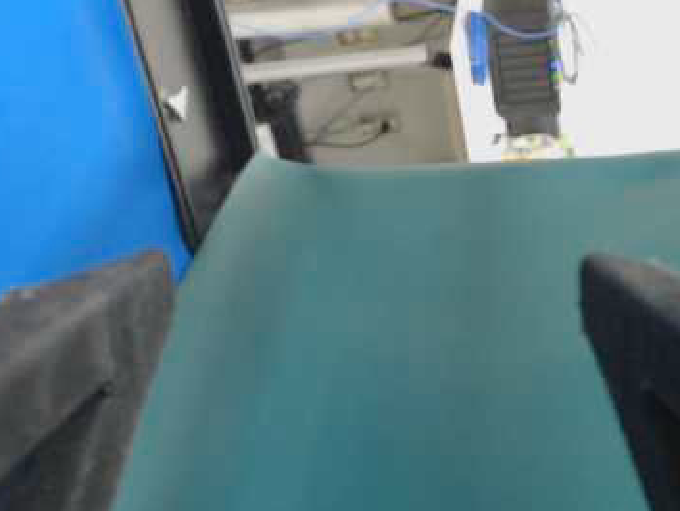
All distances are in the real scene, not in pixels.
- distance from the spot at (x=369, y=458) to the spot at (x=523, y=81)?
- 188.8 centimetres
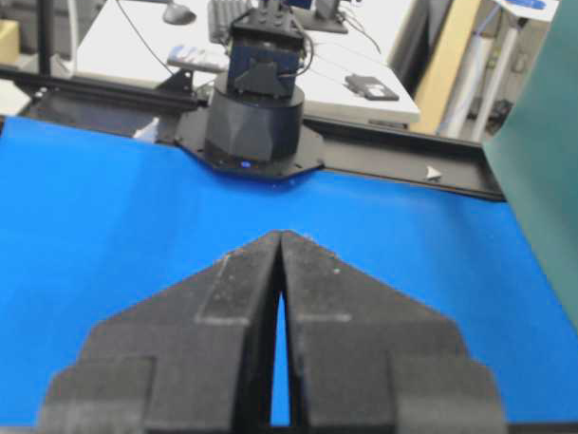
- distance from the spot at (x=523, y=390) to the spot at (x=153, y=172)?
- 45.8 centimetres
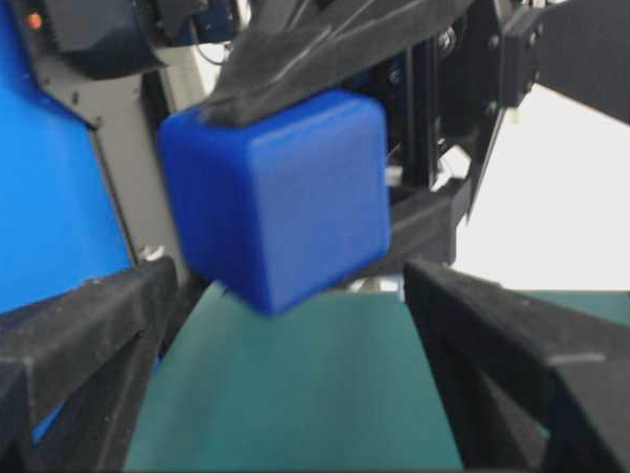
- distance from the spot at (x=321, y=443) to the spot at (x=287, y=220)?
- 51.5 centimetres
